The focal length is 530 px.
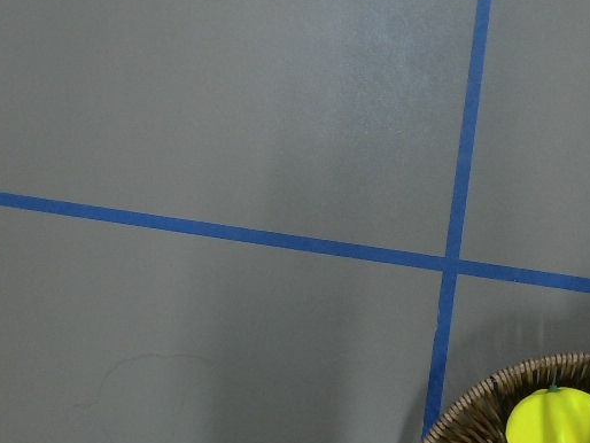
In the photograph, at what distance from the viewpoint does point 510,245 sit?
1.195 feet

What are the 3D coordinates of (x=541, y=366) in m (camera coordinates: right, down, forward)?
(0.147, 0.087, 0.309)

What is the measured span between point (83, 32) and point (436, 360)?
368 millimetres

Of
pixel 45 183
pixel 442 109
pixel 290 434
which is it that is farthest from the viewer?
pixel 45 183

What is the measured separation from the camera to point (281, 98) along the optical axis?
40.1 centimetres

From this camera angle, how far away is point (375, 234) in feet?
1.235

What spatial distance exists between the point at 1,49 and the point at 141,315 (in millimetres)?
244

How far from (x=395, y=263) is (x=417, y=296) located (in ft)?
0.090

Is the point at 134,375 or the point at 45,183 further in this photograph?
the point at 45,183

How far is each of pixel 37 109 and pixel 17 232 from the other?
97mm

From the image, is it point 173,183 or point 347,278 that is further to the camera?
point 173,183

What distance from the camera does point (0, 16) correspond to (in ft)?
1.442

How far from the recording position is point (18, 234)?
407mm

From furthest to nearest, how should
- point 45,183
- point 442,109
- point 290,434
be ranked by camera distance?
point 45,183, point 442,109, point 290,434

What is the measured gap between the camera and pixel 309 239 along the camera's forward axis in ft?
1.251

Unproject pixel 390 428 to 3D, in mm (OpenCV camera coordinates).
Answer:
(65, 140, 355)

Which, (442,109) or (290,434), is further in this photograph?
(442,109)

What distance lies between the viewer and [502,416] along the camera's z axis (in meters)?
0.323

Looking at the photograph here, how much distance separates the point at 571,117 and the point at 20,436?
0.454 metres

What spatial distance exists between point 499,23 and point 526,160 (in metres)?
0.107

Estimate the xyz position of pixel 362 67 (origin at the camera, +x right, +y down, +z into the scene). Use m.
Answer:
(0.051, -0.117, 0.397)

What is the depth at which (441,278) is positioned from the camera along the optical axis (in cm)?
36.6

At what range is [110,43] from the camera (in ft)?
1.391
